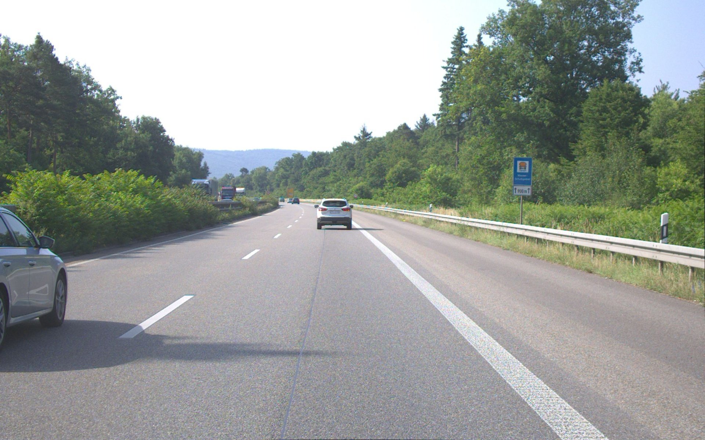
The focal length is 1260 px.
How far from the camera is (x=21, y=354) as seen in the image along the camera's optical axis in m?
12.1

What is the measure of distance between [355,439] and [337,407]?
132 centimetres

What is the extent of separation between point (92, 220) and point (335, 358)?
2413 centimetres

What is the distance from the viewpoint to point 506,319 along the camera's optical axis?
623 inches

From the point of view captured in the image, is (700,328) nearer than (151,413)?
No

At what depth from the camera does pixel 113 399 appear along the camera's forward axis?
9420 mm

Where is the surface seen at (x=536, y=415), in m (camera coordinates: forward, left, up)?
(8.95, -1.33, -1.41)

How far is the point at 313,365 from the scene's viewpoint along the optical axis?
1147 cm

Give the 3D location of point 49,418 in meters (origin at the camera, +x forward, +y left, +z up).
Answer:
(8.66, 2.07, -1.39)

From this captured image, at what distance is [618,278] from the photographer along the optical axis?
24.3 metres

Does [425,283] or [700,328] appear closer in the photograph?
[700,328]

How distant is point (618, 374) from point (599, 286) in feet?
36.6

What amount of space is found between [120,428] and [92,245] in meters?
26.5

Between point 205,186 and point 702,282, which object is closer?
point 702,282

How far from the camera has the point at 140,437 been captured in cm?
793

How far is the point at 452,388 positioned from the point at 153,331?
522cm

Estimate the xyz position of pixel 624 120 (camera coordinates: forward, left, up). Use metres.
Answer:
(73.38, -16.00, 5.53)

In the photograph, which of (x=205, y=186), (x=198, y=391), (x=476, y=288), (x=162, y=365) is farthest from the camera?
(x=205, y=186)

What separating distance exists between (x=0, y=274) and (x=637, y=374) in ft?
19.4

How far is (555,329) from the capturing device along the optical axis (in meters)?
14.7

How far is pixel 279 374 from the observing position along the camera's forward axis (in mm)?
10832

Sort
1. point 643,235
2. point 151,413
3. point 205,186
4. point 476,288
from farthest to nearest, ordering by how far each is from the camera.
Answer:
point 205,186, point 643,235, point 476,288, point 151,413

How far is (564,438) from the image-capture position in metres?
7.99
